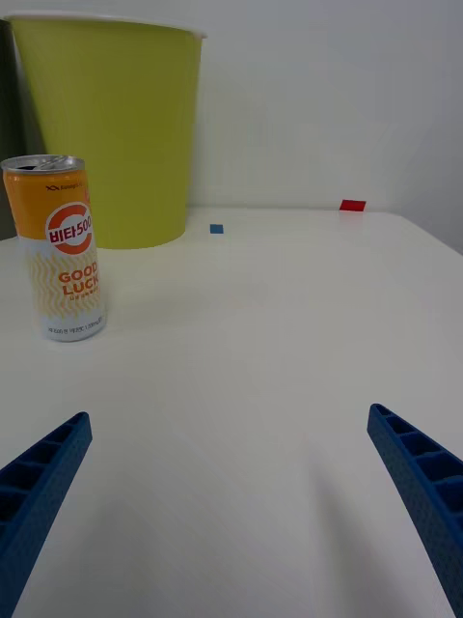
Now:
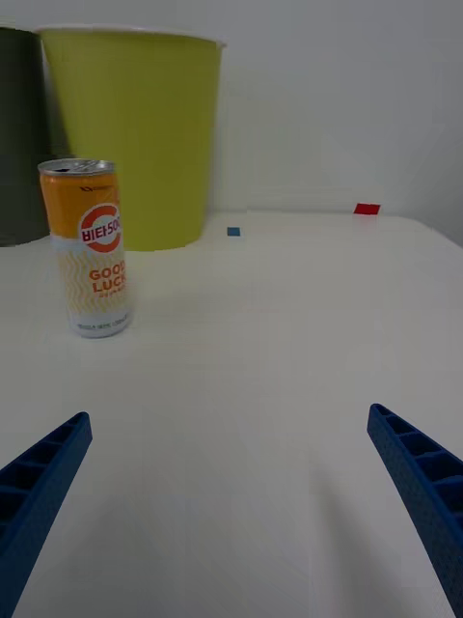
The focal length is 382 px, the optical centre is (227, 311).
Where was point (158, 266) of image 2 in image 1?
[138, 266]
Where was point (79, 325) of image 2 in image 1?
[49, 330]
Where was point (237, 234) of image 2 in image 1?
[221, 231]
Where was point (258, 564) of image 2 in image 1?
[227, 585]
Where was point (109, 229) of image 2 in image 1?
[79, 229]
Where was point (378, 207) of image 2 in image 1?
[364, 203]
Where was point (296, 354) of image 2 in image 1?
[276, 358]
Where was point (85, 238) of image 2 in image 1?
[53, 240]
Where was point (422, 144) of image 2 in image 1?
[409, 140]
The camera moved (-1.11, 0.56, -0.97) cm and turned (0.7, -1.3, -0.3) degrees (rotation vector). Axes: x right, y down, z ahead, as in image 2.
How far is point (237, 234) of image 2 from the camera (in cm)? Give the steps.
In image 1: (221, 231)
Lens distortion: small
With the camera's turn undone = (221, 231) rotated by (-0.7, 1.3, 0.3) degrees = (230, 236)
Disparity in x = 230 - 237 = -7 px, too small to triangulate
Depth ≈ 54.8 cm
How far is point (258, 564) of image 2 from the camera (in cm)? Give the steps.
In image 1: (227, 585)
Lens distortion: too large to triangulate
Depth ≈ 16.8 cm
